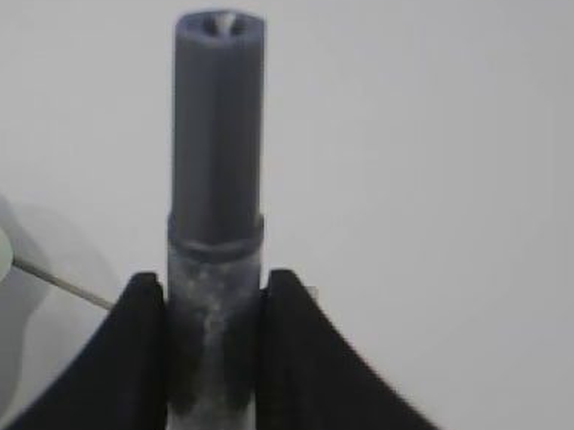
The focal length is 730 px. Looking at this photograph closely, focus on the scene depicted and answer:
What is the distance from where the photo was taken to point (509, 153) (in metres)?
0.47

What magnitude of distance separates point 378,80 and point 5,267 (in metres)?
0.30

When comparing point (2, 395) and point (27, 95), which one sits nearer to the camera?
point (2, 395)

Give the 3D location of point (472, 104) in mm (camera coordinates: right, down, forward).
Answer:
(124, -75, 501)

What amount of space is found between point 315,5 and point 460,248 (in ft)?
0.91

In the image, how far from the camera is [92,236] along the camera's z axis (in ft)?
1.29

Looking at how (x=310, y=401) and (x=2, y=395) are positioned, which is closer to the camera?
(x=310, y=401)

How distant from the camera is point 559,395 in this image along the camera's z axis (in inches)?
13.55

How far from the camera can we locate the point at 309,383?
0.09m

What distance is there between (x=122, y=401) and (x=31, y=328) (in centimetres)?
29.1

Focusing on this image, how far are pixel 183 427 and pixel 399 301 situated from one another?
0.876 ft

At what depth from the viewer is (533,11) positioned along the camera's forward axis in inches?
23.54

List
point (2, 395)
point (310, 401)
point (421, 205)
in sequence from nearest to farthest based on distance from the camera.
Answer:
point (310, 401) → point (2, 395) → point (421, 205)

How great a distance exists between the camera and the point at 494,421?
0.33 metres

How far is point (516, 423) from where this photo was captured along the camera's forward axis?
33.3 centimetres

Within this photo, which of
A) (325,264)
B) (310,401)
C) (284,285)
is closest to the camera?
(310,401)

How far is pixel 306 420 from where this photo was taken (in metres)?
0.08

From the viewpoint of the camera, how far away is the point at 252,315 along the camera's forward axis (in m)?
0.11

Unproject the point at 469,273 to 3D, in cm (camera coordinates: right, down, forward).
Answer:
(9.3, 2.9, 39.2)

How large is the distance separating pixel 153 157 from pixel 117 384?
0.37 meters

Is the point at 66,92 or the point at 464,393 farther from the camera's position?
the point at 66,92

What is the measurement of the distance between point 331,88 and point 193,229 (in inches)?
16.64

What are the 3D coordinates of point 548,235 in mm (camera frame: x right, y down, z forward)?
(140, 10, 416)
